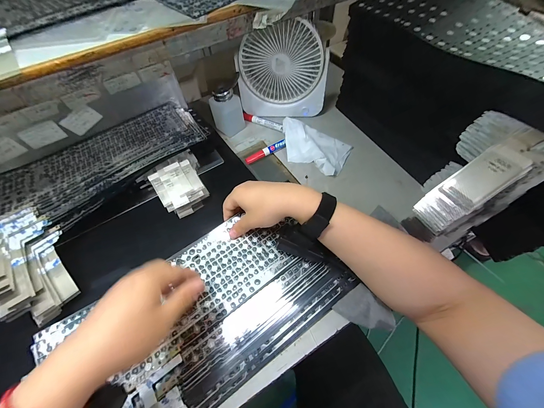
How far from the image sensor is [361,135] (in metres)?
0.52

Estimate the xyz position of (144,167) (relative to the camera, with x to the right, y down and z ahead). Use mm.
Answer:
(-221, -63, 398)

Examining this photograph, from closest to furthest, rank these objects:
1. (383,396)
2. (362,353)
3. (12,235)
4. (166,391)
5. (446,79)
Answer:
(166,391), (446,79), (12,235), (383,396), (362,353)

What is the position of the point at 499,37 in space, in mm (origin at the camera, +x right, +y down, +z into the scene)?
(289, -212, 291)

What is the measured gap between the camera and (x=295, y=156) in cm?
49.3

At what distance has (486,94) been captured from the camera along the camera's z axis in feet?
0.91

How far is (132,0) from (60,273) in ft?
1.38

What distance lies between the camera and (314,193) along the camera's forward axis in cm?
30.8

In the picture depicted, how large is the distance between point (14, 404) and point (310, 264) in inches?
12.00

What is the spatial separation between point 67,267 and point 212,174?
0.28m

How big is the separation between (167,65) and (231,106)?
142 mm

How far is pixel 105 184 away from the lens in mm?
387

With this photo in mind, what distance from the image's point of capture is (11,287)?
1.030ft

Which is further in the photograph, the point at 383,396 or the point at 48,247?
the point at 383,396

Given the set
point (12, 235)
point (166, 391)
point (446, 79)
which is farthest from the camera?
point (12, 235)

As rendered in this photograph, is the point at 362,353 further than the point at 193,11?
Yes

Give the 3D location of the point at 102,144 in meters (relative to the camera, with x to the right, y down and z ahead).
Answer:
(-0.336, -0.118, 0.453)

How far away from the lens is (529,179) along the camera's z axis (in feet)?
0.80

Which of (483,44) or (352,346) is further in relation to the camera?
(352,346)

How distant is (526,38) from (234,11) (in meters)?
0.37

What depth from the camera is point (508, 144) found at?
25.1 cm

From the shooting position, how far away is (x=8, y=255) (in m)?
0.34

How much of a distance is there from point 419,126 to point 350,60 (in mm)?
195
